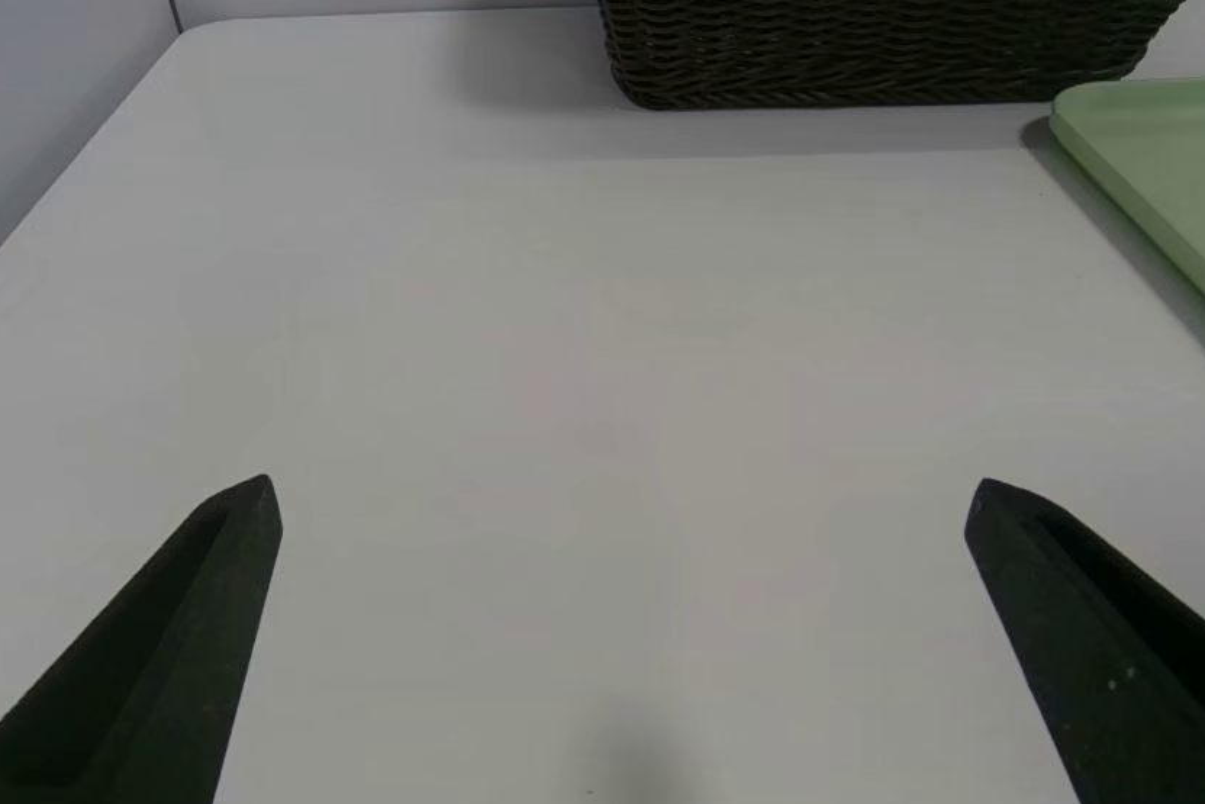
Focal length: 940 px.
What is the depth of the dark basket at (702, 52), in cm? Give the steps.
Physical size: about 23.4 cm
Opposite edges: (609, 54), (1143, 54)
Size in pixels = 1143 - 609 = 534 px
Distance = focal length * physical size / size in pixels = 940 * 23.4 / 534 = 41.2 cm
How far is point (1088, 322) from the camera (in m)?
0.300
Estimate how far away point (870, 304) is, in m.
0.314
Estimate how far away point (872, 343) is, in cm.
29.8
